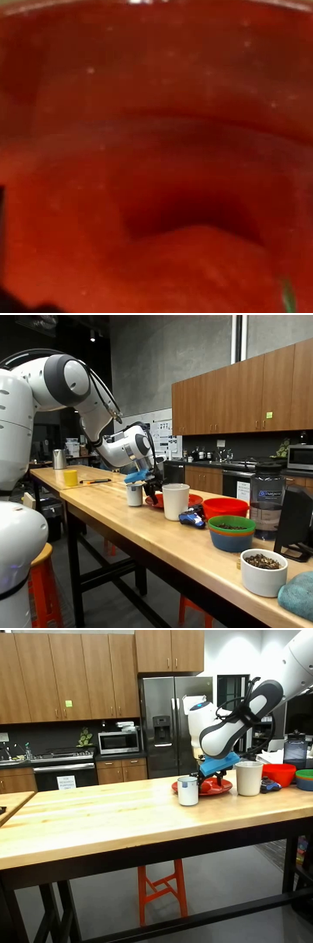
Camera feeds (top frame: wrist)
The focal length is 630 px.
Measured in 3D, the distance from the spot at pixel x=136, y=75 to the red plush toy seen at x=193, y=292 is 6 cm.
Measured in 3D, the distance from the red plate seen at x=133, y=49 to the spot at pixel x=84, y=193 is 5 cm.
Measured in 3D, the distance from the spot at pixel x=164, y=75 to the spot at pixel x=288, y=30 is 3 cm.
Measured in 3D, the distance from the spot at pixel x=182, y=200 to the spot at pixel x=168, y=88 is 4 cm.
